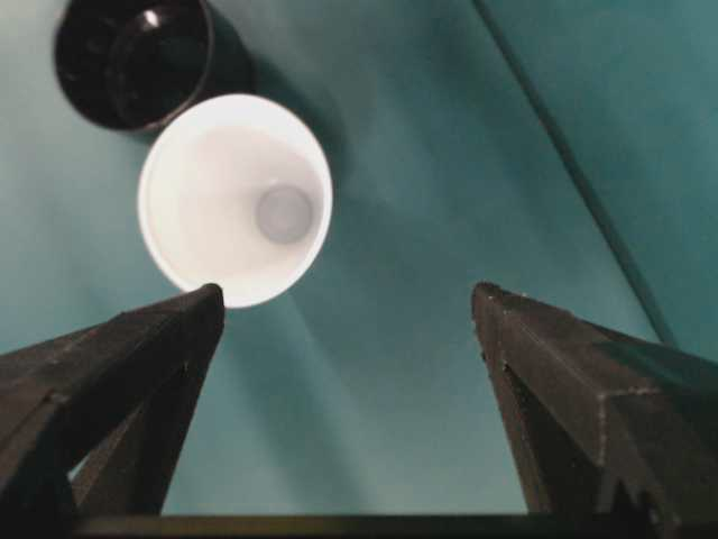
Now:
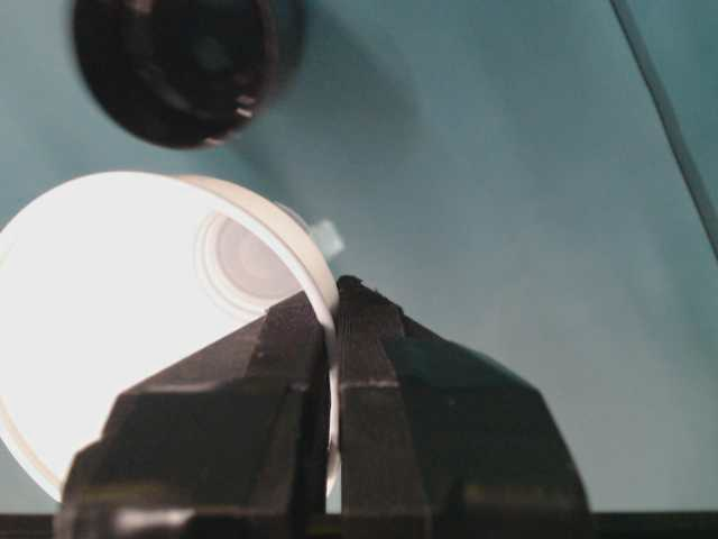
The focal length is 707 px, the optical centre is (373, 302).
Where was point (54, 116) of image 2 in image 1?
[27, 152]
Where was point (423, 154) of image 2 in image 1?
[348, 173]
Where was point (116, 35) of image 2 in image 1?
[80, 55]
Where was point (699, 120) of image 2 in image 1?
[595, 133]
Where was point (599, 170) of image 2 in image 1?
[510, 181]
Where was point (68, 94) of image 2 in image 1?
[43, 133]
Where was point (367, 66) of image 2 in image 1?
[298, 99]
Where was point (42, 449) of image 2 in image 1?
out of view
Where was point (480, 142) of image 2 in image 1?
[399, 160]
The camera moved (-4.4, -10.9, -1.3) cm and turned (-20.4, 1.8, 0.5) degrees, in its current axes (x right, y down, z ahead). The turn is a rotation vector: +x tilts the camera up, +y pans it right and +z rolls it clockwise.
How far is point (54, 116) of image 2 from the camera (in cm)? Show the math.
Same point in image 1: (27, 152)
Lens distortion: small
With the camera's turn undone = (27, 152) rotated by (20.4, -1.8, -0.5) degrees = (-62, -148)
Shift in y = -148 - 116 = -264 px
Pixels from centre = -148 - 302 = -450 px
Depth = (focal length * move down - pixels from centre * move ahead) / shift = (707 * (-10.9) - (-450) * (-1.3)) / (-264) = (-7706.3 - 585) / (-264) = -8291.3 / (-264) = 31.4 cm
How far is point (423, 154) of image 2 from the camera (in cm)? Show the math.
Same point in image 1: (348, 173)
Lens distortion: small
With the camera's turn undone = (348, 173) rotated by (20.4, -1.8, -0.5) degrees = (318, -119)
Shift in y = -119 - 154 = -273 px
Pixels from centre = -119 - 302 = -421 px
Depth = (focal length * move down - pixels from centre * move ahead) / shift = (707 * (-10.9) - (-421) * (-1.3)) / (-273) = (-7706.3 - 547.3) / (-273) = -8253.6 / (-273) = 30.2 cm
